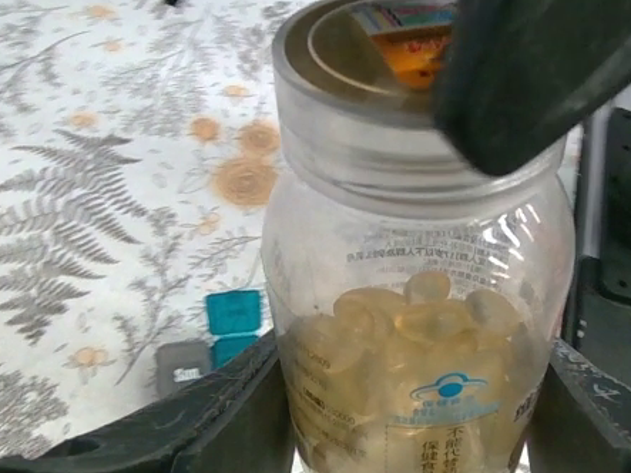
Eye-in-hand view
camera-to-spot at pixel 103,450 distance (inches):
2.9
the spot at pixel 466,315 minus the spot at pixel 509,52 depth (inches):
1.0
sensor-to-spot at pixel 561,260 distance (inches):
3.4
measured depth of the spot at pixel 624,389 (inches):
3.6
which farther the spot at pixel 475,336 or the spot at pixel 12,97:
spot at pixel 12,97
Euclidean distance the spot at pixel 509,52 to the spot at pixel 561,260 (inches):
1.7
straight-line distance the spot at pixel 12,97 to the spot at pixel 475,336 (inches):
18.1
